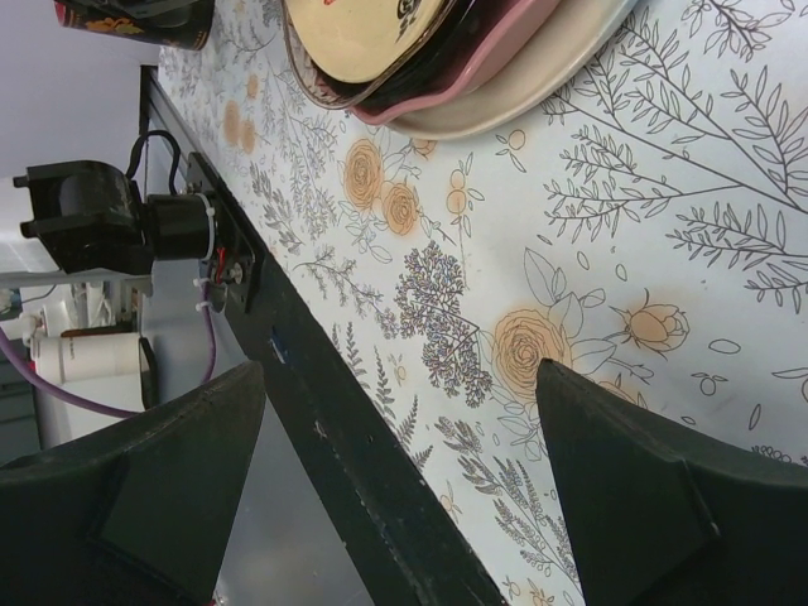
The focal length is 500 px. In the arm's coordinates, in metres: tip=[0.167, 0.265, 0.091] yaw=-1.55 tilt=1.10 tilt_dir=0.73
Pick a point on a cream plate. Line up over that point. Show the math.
Cream plate: at (582, 25)
Going straight down, the gripper lands at: (557, 341)
Error right in the picture ≈ 0.016 m
Error up in the picture ≈ 0.110 m
Picture right, in the arm's axes = (cos(yaw), sin(yaw)) = (cos(-1.55), sin(-1.55)) = (0.021, -1.000)
Picture up, in the arm's axes = (-sin(yaw), cos(yaw)) = (1.000, 0.021)
Move = error right × picture right + error up × picture up = 0.016 × (0.021, -1.000) + 0.110 × (1.000, 0.021) = (0.110, -0.014) m
Goal = tip + move = (0.167, 0.265) + (0.110, -0.014) = (0.277, 0.251) m
Length of the move = √(0.110² + (-0.014)²) = 0.111 m
Lined up to begin with (within 0.02 m)? 0.111 ≥ 0.02, so no
